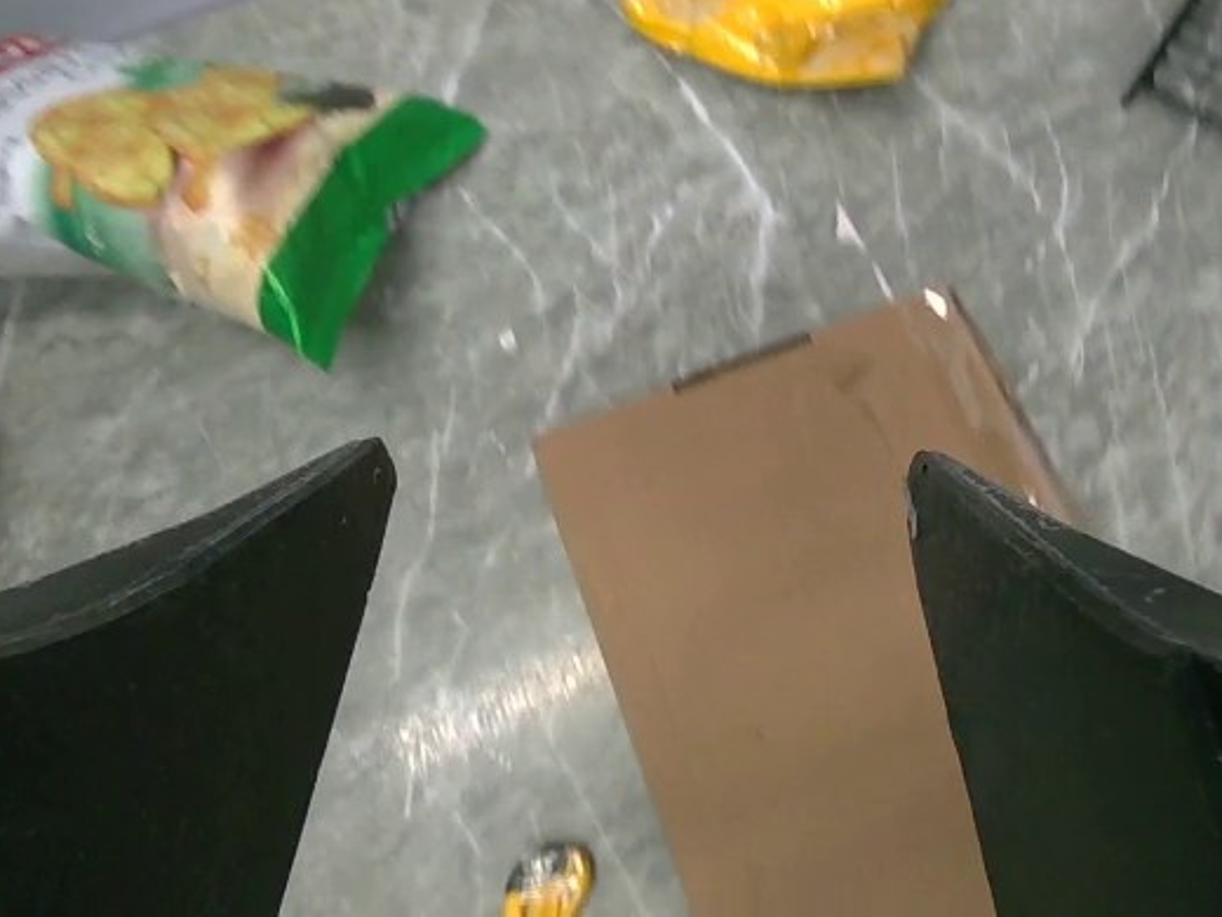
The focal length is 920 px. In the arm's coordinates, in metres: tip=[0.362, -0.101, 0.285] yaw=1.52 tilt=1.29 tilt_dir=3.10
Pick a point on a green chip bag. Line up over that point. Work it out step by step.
Green chip bag: at (243, 189)
Spot straight below the gripper: (693, 631)
Gap right in the picture ≈ -0.183 m
Gap up in the picture ≈ 0.167 m
Picture right, in the arm's axes = (cos(yaw), sin(yaw)) = (cos(1.52), sin(1.52)) = (0.051, 0.999)
Picture up, in the arm's axes = (-sin(yaw), cos(yaw)) = (-0.999, 0.051)
Move = gap right * picture right + gap up * picture up = -0.183 * (0.051, 0.999) + 0.167 * (-0.999, 0.051) = (-0.176, -0.174) m
New position = tip + move = (0.362, -0.101) + (-0.176, -0.174) = (0.186, -0.275) m
Distance to move = sqrt((-0.176)^2 + (-0.174)^2) = 0.247 m
Lined up before moving (within 0.02 m)? 0.247 >= 0.02, so no
